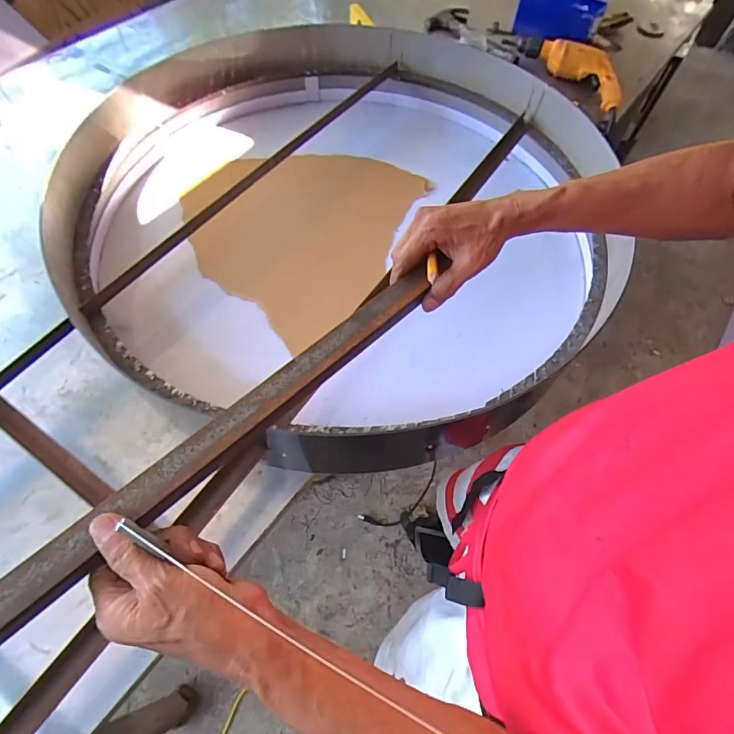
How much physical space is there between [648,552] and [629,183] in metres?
0.33

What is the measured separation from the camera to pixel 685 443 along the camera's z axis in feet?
0.76

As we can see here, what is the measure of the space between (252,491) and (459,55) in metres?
0.96

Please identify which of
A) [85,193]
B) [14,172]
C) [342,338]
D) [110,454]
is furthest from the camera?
[14,172]

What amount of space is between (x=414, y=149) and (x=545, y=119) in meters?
0.29

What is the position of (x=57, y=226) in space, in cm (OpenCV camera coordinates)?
(-44.8, -20.4, 63.2)

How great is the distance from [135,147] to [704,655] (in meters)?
1.01

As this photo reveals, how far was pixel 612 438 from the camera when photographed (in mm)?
303

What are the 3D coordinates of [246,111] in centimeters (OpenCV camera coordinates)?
(-26.7, -56.5, 96.6)

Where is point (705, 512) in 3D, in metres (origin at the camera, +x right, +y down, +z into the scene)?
(0.155, 0.067, 0.200)

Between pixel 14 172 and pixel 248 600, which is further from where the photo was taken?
pixel 14 172

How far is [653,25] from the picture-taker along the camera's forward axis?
1368 millimetres

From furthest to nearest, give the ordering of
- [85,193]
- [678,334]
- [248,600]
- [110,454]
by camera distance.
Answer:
1. [678,334]
2. [85,193]
3. [110,454]
4. [248,600]

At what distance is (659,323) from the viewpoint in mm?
1763

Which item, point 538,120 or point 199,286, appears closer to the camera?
point 199,286

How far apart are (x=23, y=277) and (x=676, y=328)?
6.907ft

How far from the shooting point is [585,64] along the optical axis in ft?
3.58

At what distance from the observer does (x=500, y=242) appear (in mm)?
419

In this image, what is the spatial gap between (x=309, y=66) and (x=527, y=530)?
1.11m

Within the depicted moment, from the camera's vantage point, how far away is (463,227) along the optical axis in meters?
0.41

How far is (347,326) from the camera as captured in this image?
396mm

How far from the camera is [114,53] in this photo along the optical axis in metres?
1.09

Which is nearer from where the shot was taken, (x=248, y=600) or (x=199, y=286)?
(x=248, y=600)
